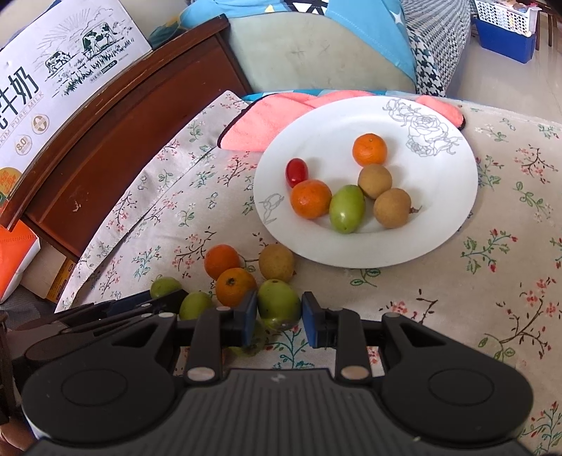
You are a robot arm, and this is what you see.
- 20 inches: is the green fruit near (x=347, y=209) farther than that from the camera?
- no
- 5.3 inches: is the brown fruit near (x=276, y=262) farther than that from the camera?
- yes
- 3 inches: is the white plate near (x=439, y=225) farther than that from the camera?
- yes
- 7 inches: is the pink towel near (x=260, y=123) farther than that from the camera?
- yes
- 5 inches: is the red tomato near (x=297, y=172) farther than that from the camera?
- yes
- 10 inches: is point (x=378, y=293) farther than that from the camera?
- no
